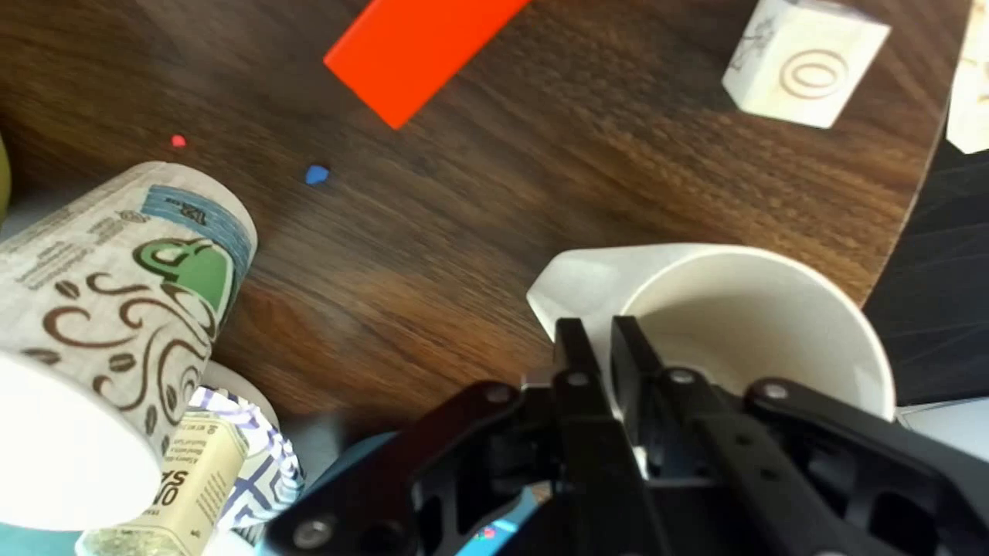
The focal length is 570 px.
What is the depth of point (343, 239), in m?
0.242
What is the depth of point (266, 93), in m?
0.202
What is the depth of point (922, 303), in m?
1.372
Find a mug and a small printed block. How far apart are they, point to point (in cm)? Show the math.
Mug: at (746, 317), depth ≈ 21.0 cm
Small printed block: at (812, 39), depth ≈ 15.7 cm
Gap across the image ≈ 8.1 cm
Depth gap = 21.0 - 15.7 = 5.3 cm
Straight-line distance = √(gap across the image² + depth gap²) = √(8.1² + 5.3²) = 9.7 cm
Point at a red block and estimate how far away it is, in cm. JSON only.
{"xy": [413, 39], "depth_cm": 16.0}
